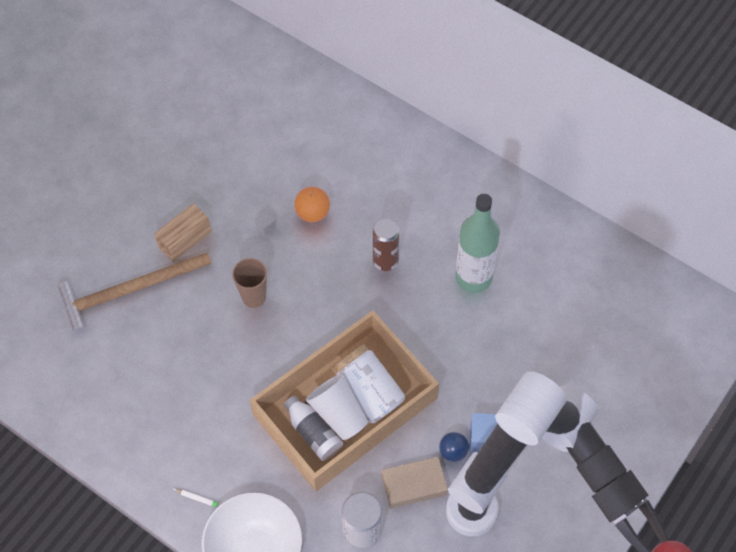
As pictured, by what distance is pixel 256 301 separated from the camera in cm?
260.1

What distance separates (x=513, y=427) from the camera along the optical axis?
1.869 meters

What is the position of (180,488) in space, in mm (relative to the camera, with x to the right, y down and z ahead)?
(-353, 402, 2458)

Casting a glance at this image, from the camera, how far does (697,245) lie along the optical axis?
2593 millimetres

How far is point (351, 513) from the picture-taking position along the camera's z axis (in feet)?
7.609

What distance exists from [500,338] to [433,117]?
1.783 ft

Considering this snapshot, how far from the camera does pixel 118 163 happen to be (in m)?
2.797

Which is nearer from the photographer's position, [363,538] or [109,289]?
[363,538]

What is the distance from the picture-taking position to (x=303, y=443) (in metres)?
2.494

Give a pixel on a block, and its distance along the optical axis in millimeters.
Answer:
(183,232), 2652 millimeters

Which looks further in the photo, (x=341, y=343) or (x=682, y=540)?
(x=682, y=540)

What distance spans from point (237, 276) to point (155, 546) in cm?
102.1

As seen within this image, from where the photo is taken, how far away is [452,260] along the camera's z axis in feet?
8.790

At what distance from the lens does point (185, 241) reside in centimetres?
266.2

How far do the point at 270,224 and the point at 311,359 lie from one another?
0.343 metres

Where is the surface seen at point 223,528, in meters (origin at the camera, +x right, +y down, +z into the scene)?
(-0.267, 0.465, 2.399)

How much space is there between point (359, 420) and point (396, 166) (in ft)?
2.067

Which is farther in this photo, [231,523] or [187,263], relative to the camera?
[187,263]
